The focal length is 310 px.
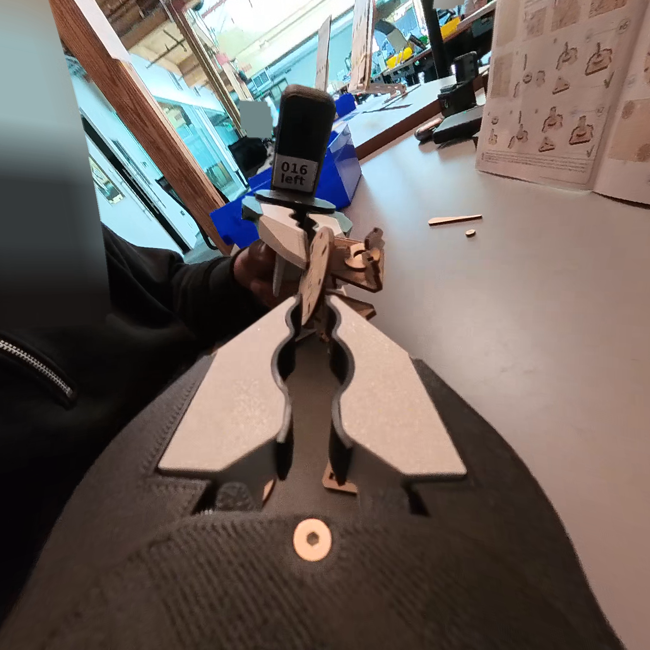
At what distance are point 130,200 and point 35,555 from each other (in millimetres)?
5637

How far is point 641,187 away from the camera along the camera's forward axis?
232 millimetres

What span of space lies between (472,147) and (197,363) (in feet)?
1.86

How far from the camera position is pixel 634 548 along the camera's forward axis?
0.376 ft

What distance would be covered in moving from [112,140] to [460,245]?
246.20 inches

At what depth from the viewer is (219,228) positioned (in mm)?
639

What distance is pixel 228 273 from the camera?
325 mm

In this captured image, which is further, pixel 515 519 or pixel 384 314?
pixel 384 314

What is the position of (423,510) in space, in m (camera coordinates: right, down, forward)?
(0.019, 0.035, 0.060)

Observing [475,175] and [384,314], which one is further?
[475,175]

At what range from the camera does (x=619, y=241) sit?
221 millimetres

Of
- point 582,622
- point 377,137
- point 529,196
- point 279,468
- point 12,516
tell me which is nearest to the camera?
point 582,622

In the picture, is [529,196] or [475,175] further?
[475,175]

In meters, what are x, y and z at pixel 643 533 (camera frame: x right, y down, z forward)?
(0.114, 0.075, 0.116)

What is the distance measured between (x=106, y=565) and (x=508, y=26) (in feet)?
1.63

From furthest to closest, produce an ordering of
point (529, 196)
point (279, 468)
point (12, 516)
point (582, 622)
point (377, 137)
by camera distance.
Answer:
point (377, 137)
point (529, 196)
point (12, 516)
point (279, 468)
point (582, 622)

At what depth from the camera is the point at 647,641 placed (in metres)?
0.10

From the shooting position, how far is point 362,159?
0.81 meters

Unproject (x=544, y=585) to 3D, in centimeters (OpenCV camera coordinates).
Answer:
(3.4, 4.0, 5.0)

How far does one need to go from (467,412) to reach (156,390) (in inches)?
12.82

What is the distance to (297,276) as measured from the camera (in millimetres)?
267

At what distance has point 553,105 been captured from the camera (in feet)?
0.96

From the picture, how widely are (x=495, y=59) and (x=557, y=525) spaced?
0.47 metres
